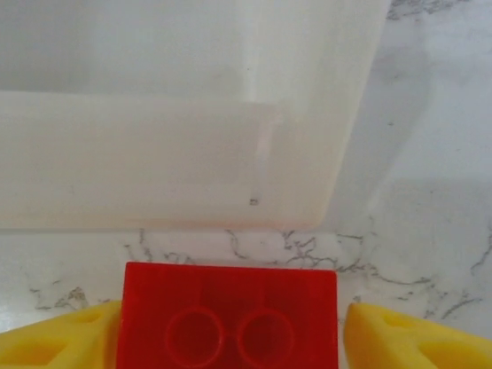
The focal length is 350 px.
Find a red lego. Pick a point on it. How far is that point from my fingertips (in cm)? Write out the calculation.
Where the fingertips would meet: at (240, 319), depth ≈ 9.5 cm
Red lego: at (227, 343), depth ≈ 7.5 cm
Forward = object depth - fingertip depth = 7.5 - 9.5 = -2.0 cm
Right of the fingertips ≈ -0.3 cm
Down from the fingertips ≈ -0.1 cm
Distance = sqrt(forward^2 + right^2 + down^2) = sqrt((-2.0)^2 + (-0.3)^2 + (-0.1)^2) = 2.0 cm
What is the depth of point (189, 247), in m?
0.101
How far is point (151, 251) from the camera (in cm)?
10.0
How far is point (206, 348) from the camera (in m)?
0.074
